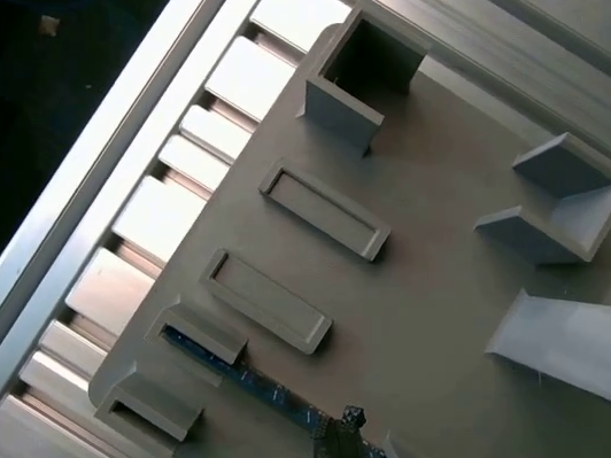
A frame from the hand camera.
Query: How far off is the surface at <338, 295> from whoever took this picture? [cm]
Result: 20.1 centimeters
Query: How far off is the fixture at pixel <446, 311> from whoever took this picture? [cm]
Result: 20.2 centimeters
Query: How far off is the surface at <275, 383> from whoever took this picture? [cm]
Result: 19.3 centimeters
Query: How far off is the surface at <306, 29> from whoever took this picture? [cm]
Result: 21.8 centimeters
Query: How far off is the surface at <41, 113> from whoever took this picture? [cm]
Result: 102.0 centimeters
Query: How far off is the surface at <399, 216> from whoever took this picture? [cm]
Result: 20.5 centimeters
